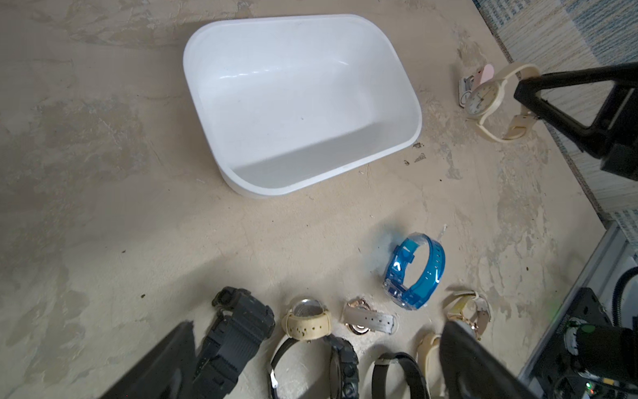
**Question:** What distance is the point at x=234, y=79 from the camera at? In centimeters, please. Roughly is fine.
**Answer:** 30cm

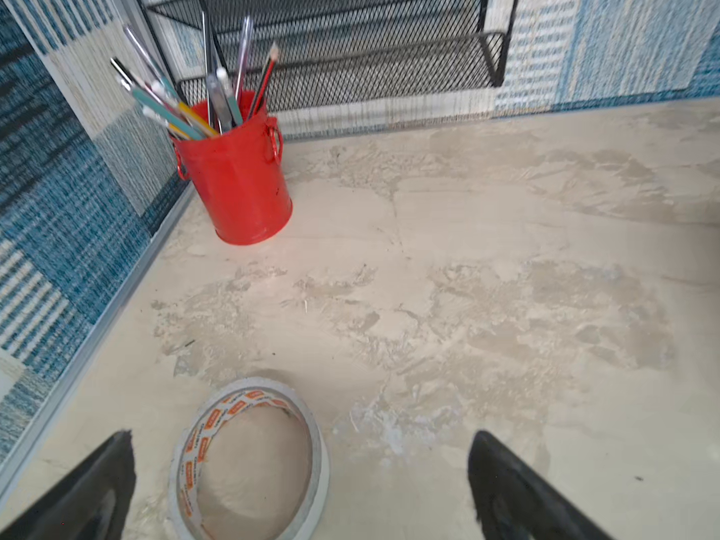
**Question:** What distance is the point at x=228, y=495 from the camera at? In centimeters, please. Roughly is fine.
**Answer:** 20cm

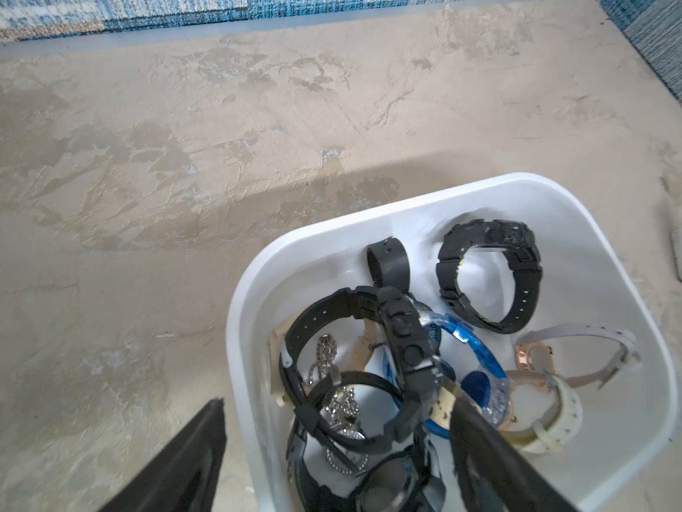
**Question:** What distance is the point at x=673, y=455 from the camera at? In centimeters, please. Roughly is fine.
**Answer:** 23cm

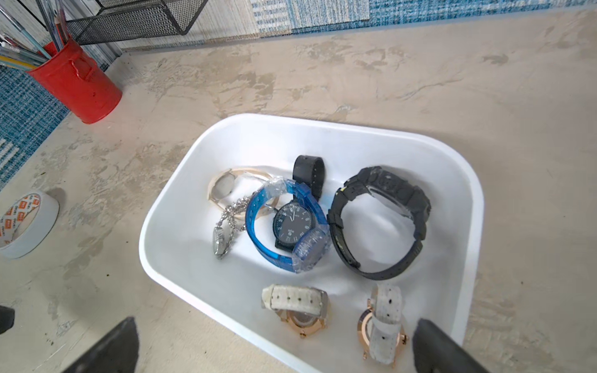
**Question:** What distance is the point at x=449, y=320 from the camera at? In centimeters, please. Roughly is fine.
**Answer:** 16cm

